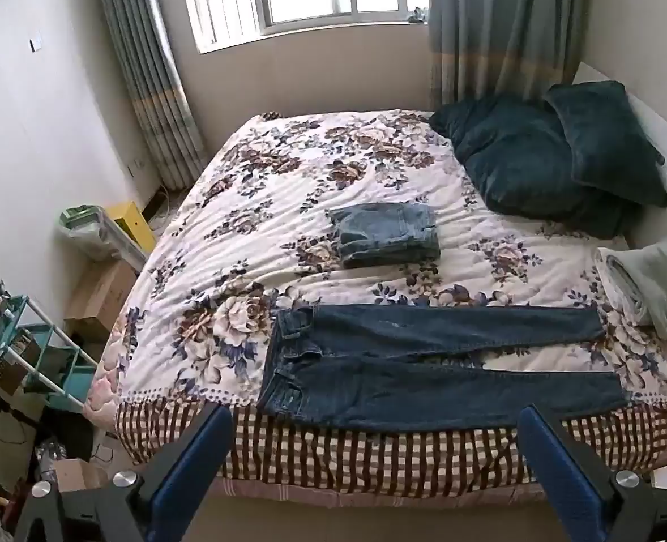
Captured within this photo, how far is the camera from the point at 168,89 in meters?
1.880

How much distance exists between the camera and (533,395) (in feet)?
2.164

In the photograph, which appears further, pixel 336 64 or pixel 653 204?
pixel 336 64

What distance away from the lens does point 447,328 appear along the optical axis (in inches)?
32.46

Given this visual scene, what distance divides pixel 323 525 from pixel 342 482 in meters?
0.470

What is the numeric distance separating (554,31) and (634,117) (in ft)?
2.567

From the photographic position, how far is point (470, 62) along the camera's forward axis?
5.109 ft

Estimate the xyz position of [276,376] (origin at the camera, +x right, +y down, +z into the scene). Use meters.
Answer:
(-0.136, 0.243, 0.774)

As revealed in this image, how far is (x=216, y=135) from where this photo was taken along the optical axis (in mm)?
2280

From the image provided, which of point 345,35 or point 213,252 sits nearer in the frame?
point 213,252

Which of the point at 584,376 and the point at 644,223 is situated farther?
the point at 644,223

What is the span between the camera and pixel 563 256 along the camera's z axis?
3.092 ft

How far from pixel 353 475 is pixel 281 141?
1.494m

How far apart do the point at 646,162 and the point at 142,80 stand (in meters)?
2.707

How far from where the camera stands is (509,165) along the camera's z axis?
1.057 meters

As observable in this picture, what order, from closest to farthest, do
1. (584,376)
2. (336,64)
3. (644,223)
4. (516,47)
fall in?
1. (584,376)
2. (644,223)
3. (516,47)
4. (336,64)

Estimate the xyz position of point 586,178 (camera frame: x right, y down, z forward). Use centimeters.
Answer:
(81.7, -32.9, 89.1)

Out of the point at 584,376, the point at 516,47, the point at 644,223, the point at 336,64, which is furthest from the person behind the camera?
the point at 336,64

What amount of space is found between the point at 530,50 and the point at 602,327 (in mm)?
1563

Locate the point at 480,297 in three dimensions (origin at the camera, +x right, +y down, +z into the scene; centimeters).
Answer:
(40.3, 7.0, 89.3)

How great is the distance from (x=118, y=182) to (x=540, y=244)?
2.436 m

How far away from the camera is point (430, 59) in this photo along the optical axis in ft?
5.313

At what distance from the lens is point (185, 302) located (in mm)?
1007
